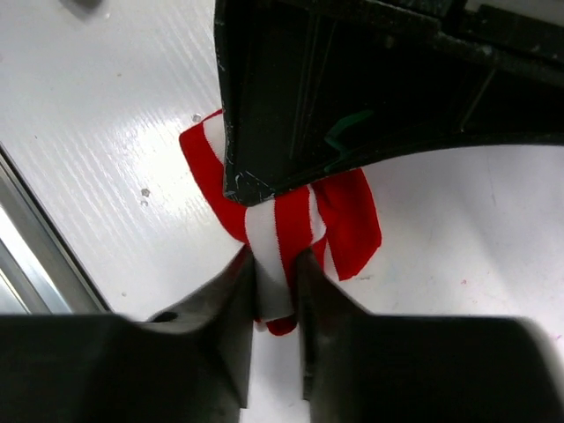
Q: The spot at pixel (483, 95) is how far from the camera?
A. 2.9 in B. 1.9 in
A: A. 2.9 in
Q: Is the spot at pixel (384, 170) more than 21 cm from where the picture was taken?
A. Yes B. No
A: B. No
